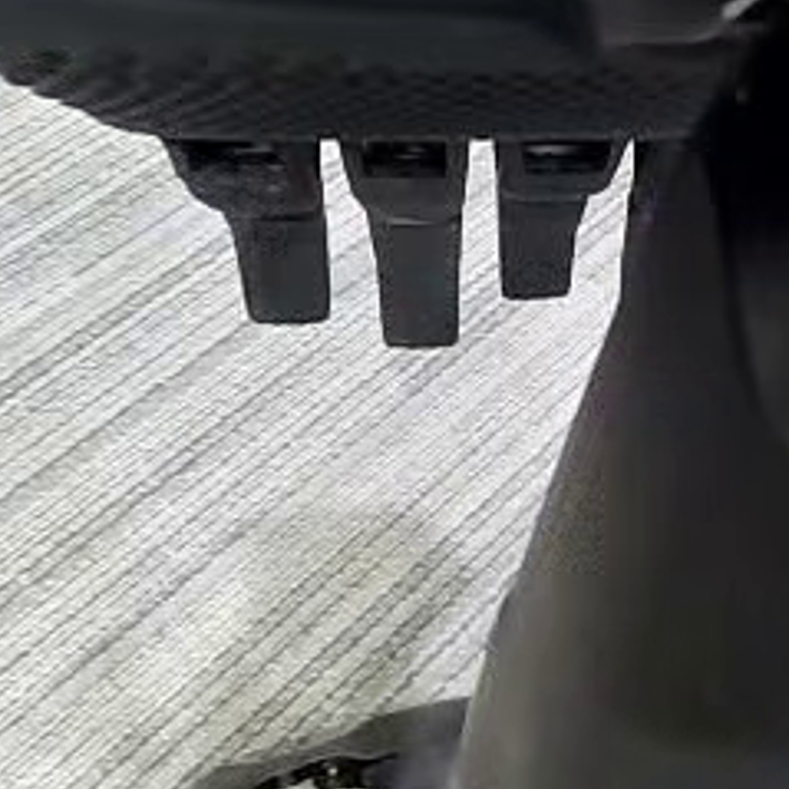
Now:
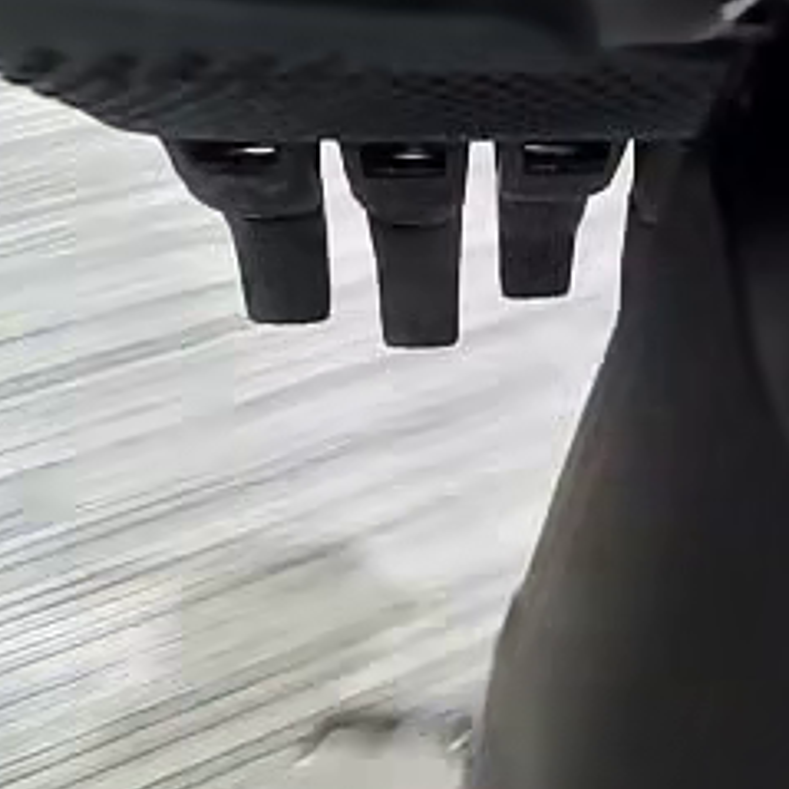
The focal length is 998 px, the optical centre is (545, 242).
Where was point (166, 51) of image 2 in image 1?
on the gripper
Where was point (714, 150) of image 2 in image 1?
on the gripper
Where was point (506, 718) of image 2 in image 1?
on the gripper
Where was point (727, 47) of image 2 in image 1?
on the gripper
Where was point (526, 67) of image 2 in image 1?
on the gripper
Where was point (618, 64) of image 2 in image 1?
on the gripper
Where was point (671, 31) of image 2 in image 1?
on the gripper
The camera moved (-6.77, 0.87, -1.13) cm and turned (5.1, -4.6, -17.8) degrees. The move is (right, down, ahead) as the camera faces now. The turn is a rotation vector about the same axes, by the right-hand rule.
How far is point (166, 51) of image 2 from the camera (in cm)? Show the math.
Match in image 1: it moves with the camera, so can't triangulate
Depth ~ 6.7 cm
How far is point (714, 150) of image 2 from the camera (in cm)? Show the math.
Match in image 1: it moves with the camera, so can't triangulate
Depth ~ 6.4 cm
